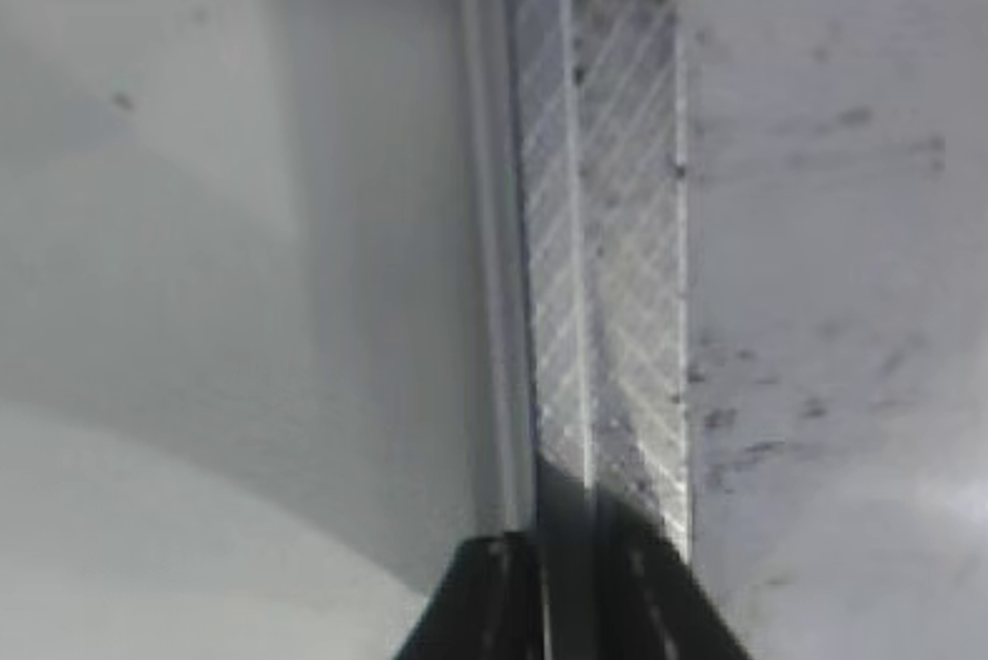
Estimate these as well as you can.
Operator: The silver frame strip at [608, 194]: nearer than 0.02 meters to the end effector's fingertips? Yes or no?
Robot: no
